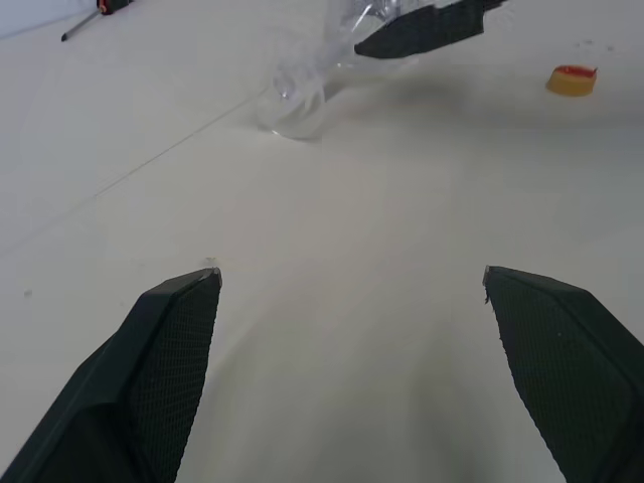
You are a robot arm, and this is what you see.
Let me know the depth of the cap. (Unit: mm) Spell it out. -> two hundred ninety-one millimetres
Teleop here, how wide is the cap so I can set the jaws, in mm? Spell it out. -> twenty-two millimetres
